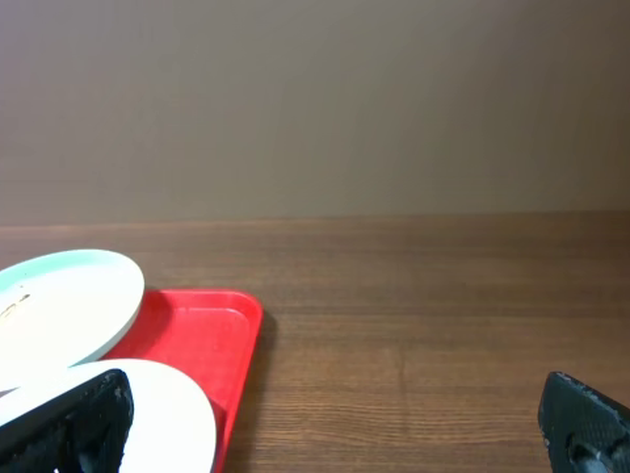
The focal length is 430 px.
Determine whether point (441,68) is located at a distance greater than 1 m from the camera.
nope
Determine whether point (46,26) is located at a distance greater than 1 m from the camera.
nope
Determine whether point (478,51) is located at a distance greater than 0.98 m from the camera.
nope
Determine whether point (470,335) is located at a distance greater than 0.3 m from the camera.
yep
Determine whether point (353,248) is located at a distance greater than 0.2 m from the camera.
yep
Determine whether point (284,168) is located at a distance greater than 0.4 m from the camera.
yep
